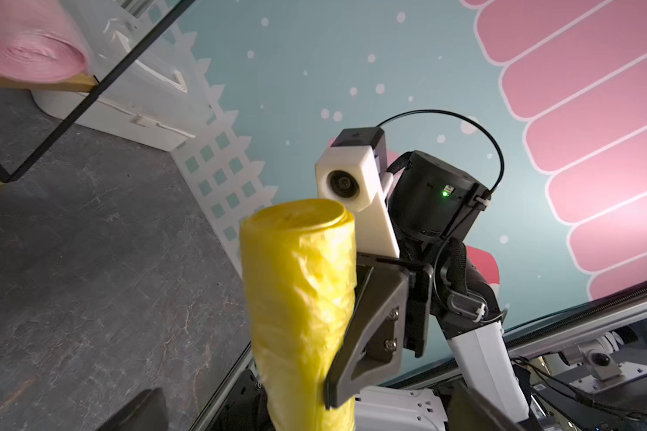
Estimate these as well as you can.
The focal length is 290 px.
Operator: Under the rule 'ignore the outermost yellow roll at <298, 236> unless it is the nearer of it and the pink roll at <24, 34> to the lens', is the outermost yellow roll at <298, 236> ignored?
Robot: No.
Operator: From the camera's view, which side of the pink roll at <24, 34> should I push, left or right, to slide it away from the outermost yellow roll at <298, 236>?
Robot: Right.
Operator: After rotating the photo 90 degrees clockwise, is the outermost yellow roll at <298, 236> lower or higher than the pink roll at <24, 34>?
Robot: Lower.
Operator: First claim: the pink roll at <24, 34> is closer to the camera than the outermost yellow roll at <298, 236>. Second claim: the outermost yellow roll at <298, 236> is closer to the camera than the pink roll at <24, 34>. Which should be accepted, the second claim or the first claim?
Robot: The second claim.
